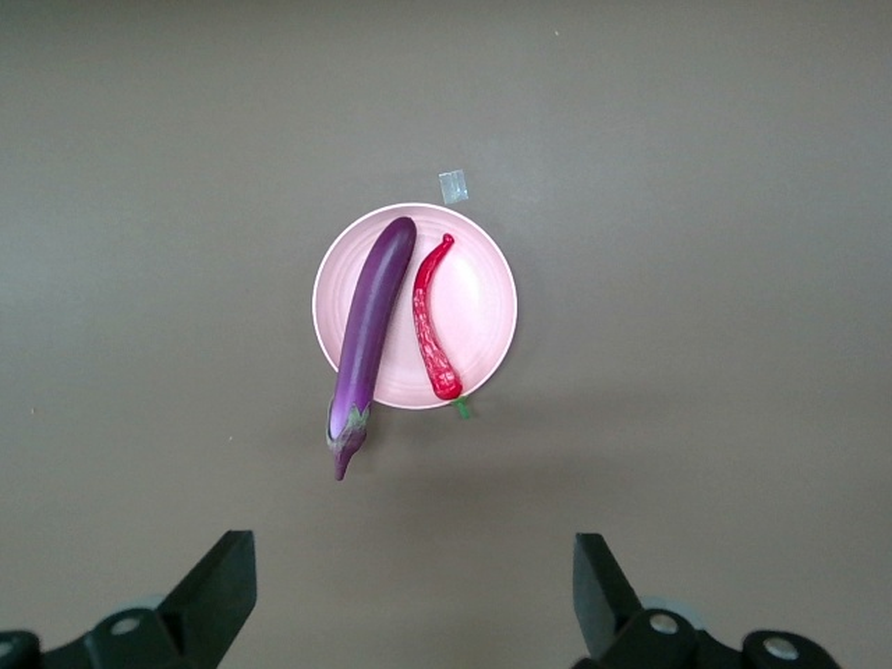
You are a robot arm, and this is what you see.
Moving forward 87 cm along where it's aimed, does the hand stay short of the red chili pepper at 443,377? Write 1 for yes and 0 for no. 0
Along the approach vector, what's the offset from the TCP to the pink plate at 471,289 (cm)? I'd say 37.4 cm.
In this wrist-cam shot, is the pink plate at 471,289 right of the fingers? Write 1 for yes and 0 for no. 1
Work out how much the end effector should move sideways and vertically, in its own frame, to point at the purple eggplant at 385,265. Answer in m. Go 0.051 m to the left and 0.102 m up.
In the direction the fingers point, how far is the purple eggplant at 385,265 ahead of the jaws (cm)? The purple eggplant at 385,265: 34.9 cm.
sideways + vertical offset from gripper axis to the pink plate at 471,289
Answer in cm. Aligning the claw with the pink plate at 471,289 in the gripper's own frame takes 3.1 cm to the right and 8.0 cm up.
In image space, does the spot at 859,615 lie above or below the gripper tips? In the image, the spot at 859,615 is below the gripper tips.
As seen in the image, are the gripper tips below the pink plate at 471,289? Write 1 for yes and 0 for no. 1.
